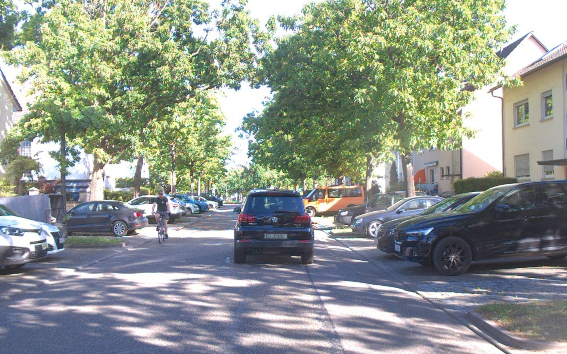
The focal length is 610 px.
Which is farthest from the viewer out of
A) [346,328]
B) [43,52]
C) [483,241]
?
[43,52]

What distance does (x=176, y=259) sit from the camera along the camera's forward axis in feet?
49.7

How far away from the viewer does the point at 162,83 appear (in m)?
29.3

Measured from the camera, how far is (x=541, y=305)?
25.4 feet

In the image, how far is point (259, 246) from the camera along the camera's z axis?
42.4 ft

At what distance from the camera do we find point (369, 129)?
24968 millimetres

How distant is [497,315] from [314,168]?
47266mm

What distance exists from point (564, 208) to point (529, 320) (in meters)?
5.52

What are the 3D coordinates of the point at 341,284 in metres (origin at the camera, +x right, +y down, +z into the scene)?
(1.01, 1.79, 10.63)

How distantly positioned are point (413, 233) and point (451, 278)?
1274mm

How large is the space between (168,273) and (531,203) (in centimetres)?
740

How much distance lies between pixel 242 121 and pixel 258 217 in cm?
3444

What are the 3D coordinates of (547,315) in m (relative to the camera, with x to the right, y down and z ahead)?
(3.15, 1.57, 7.25)

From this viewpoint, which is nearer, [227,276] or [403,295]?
[403,295]

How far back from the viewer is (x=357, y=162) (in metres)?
45.8

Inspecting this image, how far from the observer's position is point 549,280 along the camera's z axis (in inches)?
409

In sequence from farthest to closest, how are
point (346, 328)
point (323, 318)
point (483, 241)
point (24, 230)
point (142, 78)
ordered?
point (142, 78), point (24, 230), point (483, 241), point (323, 318), point (346, 328)

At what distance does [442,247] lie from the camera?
458 inches

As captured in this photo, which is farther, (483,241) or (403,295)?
(483,241)

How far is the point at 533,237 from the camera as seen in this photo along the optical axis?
1168cm

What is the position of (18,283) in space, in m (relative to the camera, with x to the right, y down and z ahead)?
(-5.08, 1.95, 11.80)

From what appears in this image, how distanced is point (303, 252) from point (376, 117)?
1172cm

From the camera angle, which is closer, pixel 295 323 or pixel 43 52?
pixel 295 323
